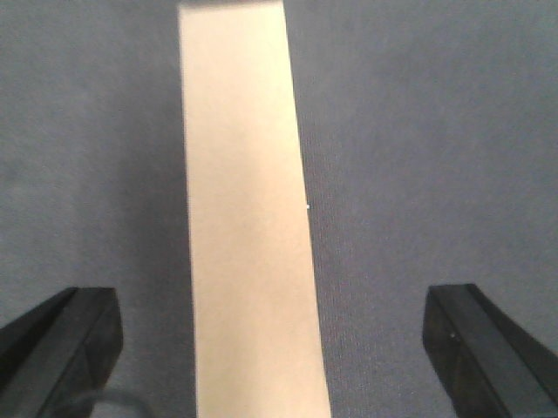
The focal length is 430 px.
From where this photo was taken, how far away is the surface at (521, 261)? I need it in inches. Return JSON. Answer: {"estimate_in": 13.9}
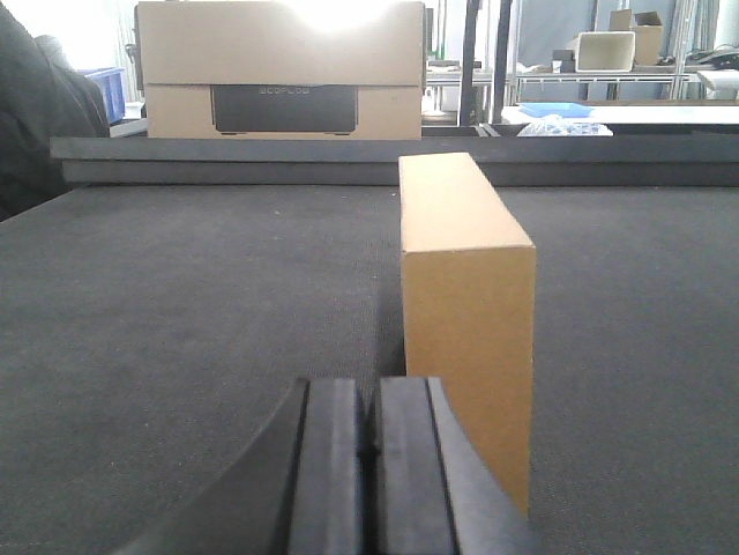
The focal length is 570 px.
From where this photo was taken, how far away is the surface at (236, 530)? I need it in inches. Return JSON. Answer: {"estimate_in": 2.9}
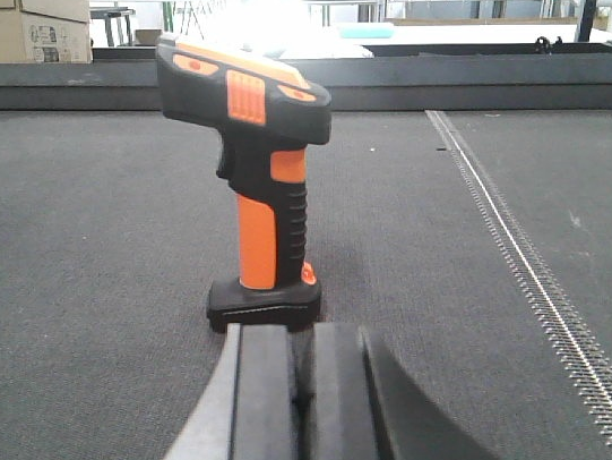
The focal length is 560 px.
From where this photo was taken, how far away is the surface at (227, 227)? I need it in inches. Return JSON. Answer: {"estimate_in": 20.3}
